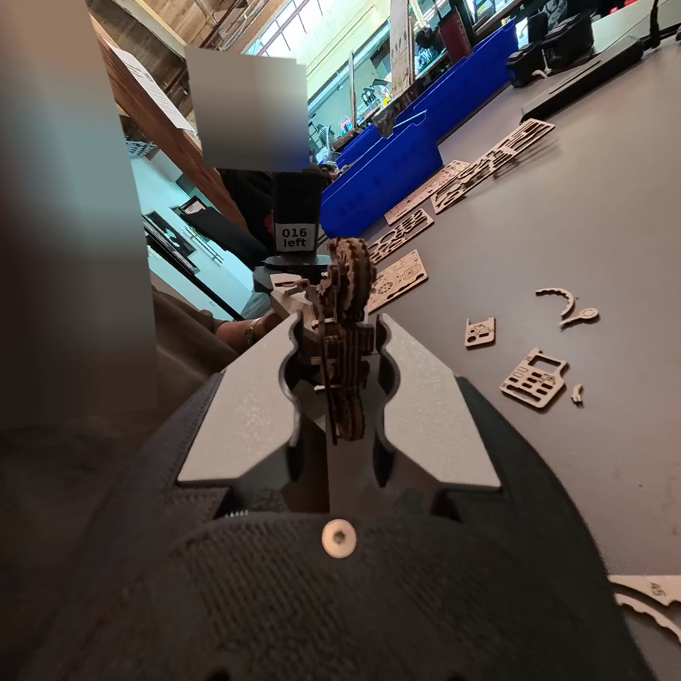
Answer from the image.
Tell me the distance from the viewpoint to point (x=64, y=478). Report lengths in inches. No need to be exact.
About 6 in
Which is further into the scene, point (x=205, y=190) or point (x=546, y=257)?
Point (x=205, y=190)
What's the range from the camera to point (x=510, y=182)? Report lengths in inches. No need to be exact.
About 15 in
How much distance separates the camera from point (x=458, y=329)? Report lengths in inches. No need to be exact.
About 10 in
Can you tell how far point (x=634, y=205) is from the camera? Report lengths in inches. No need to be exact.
About 9 in
